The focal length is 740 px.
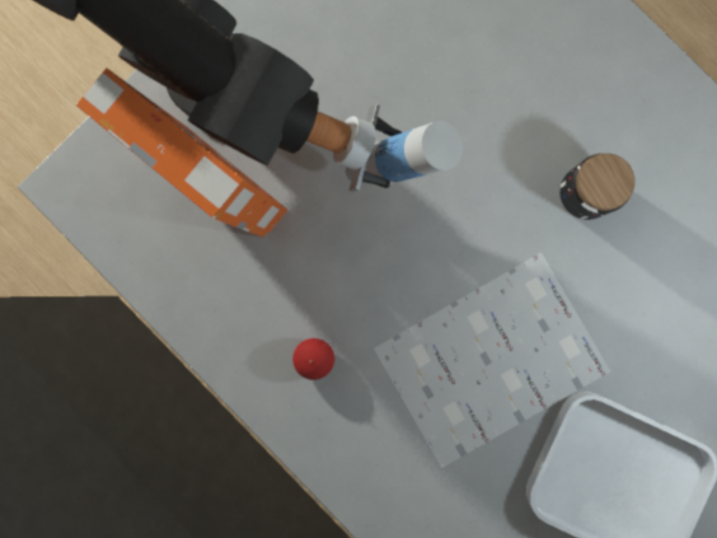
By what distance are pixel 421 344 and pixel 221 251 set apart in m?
0.34

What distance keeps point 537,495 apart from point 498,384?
0.578 feet

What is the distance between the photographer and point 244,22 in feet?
3.85

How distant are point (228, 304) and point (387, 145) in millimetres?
378

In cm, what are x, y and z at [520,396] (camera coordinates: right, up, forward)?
(24.8, -19.4, 112.4)

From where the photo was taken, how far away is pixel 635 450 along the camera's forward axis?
1.10m

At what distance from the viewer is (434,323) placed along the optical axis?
3.730 feet

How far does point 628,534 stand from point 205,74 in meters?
0.89

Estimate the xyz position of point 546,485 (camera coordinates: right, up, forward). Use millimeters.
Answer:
(285, -328, 1114)

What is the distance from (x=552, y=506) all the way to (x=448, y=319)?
32.4 centimetres

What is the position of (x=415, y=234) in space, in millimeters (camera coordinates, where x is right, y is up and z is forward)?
(88, 53, 1144)

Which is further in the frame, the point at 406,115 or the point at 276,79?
the point at 406,115

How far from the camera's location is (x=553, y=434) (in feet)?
3.59

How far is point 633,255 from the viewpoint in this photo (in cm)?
111.8

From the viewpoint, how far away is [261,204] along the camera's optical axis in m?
1.00

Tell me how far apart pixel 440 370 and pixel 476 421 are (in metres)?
0.10

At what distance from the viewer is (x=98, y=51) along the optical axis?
210.4cm

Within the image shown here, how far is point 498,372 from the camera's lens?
112.7 cm

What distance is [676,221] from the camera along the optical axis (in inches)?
43.89
